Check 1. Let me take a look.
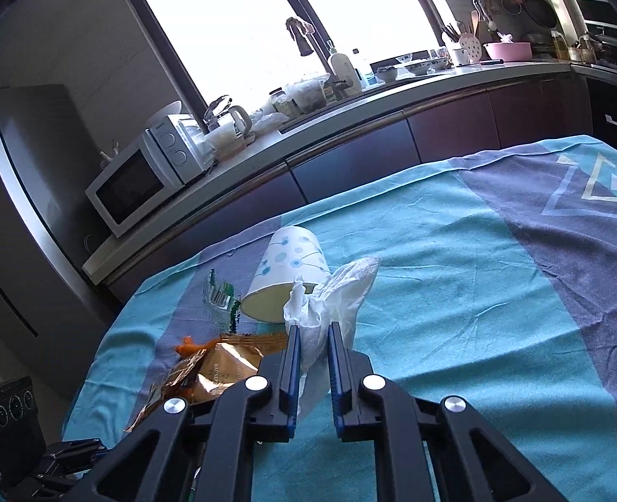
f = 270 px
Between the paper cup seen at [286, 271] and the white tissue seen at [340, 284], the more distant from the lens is the paper cup.
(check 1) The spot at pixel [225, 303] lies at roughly 23 centimeters from the camera.
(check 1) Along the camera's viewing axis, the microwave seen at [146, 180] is 76 centimeters out.
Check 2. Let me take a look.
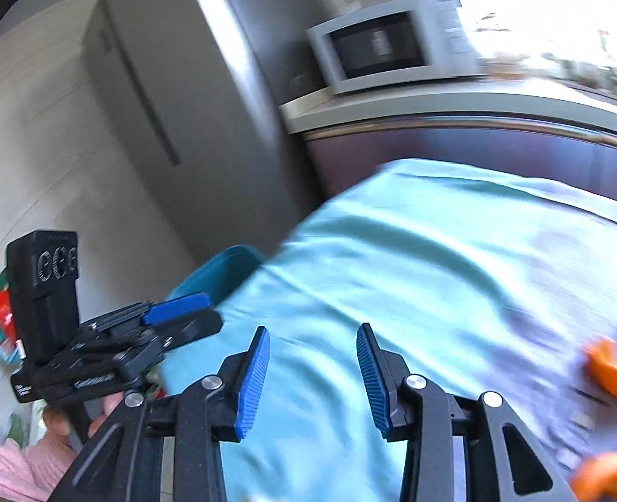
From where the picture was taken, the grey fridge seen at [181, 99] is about 65 centimeters away.
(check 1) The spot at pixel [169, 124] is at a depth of 70 centimeters.
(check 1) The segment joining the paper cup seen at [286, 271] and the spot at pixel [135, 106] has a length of 126 centimeters.
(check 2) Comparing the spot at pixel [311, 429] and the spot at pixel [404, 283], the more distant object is the spot at pixel [404, 283].
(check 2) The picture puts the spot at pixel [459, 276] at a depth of 20 centimeters.
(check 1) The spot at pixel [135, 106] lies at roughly 91 centimeters from the camera.
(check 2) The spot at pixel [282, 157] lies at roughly 68 centimeters from the camera.
